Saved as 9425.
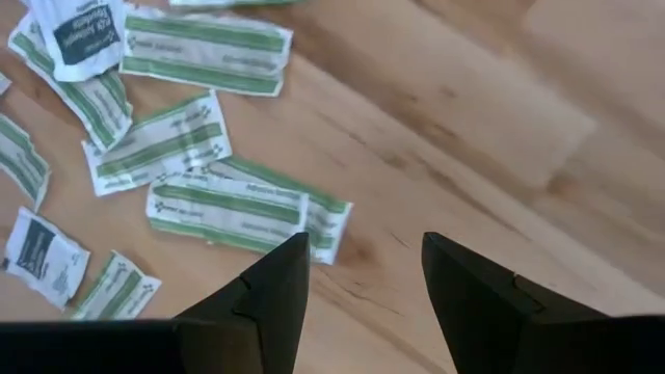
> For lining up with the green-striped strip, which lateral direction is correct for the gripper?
Left
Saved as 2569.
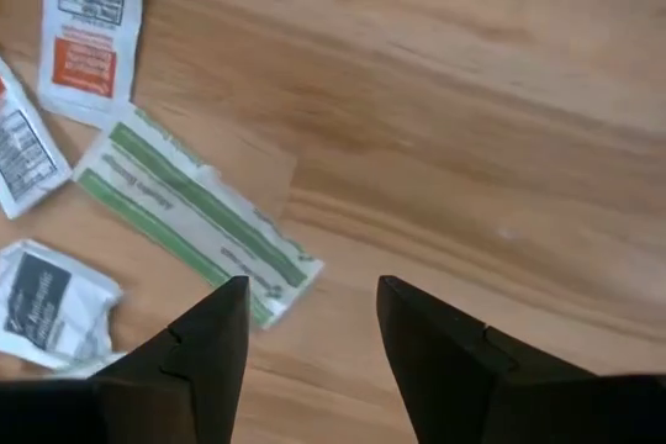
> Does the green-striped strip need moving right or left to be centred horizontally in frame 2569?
Right
